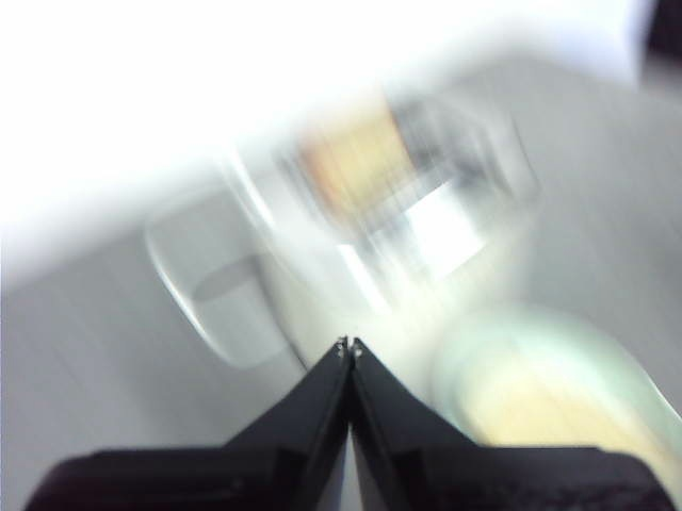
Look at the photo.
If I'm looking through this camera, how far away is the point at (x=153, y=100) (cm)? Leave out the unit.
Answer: 73
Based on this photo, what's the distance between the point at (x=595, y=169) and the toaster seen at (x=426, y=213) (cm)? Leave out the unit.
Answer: 45
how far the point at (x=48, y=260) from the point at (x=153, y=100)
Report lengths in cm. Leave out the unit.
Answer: 27
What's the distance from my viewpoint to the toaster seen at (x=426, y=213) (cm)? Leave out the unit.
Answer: 39
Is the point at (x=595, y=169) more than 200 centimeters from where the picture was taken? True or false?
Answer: False
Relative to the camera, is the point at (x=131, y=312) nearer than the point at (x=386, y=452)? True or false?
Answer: False
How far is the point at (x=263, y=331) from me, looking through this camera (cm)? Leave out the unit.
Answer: 55
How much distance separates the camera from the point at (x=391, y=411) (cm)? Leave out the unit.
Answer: 9
